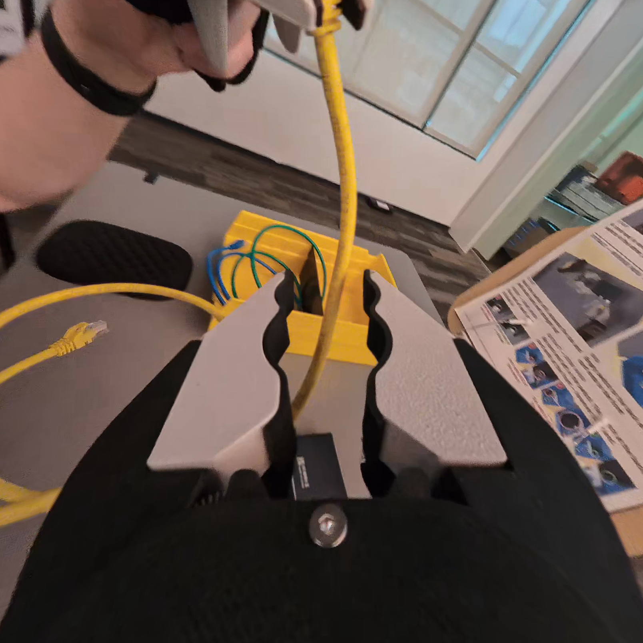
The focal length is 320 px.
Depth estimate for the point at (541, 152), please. approx. 8.8 feet
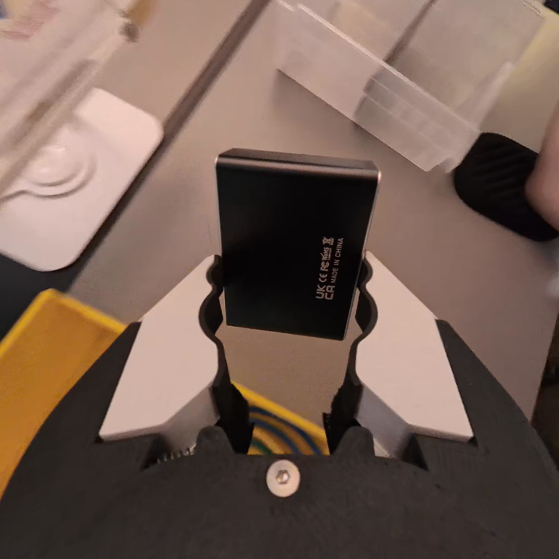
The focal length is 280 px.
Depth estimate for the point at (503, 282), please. approx. 1.3 feet
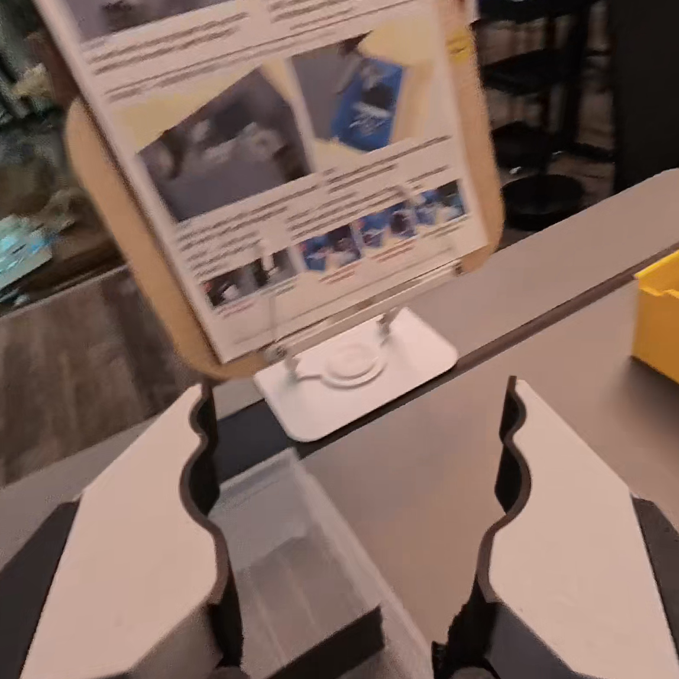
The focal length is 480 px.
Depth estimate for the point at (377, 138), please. approx. 1.4 feet
